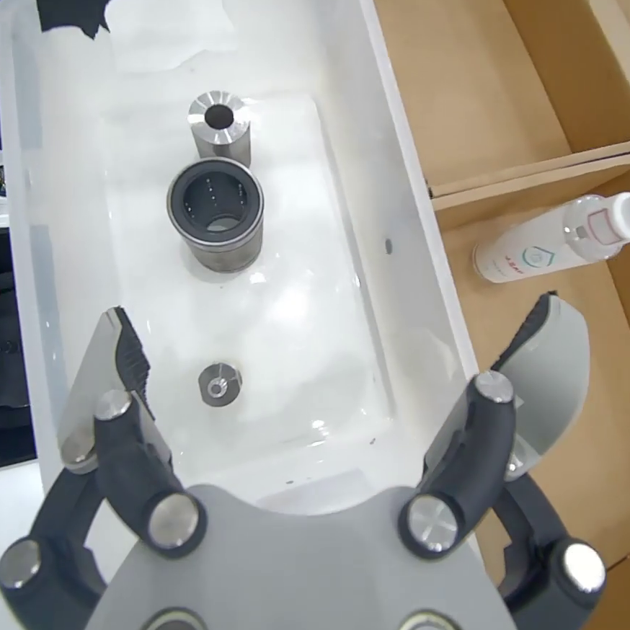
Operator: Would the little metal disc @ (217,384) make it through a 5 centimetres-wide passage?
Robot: yes
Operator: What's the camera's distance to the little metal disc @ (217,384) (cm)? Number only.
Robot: 19.3
